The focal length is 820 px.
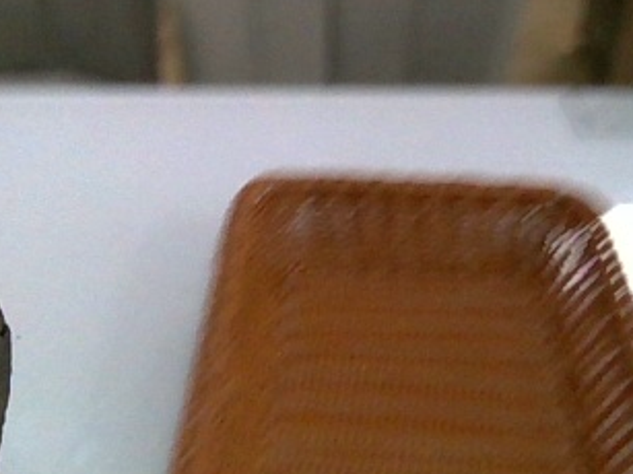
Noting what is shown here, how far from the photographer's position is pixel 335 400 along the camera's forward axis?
0.47 metres

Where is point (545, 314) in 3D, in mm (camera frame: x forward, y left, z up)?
(528, -143, -47)

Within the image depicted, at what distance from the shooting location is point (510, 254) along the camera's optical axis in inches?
22.03

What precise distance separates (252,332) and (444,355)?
4.55 inches

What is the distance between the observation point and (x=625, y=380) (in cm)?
45.7

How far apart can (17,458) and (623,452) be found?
317mm

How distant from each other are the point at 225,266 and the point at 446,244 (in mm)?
166

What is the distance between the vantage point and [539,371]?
1.628 feet

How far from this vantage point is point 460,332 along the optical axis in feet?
1.69

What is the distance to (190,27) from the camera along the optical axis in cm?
92.2

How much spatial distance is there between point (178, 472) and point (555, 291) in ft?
0.92

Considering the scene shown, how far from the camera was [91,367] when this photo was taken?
19.21 inches

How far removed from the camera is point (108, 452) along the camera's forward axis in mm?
448

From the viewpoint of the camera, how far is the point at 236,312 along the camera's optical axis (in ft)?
1.48

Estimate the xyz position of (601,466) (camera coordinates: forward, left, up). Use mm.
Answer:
(446, -148, -119)

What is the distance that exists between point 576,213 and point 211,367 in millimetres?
265

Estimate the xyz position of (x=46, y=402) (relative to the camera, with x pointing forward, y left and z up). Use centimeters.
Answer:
(47.0, 15.3, -9.3)
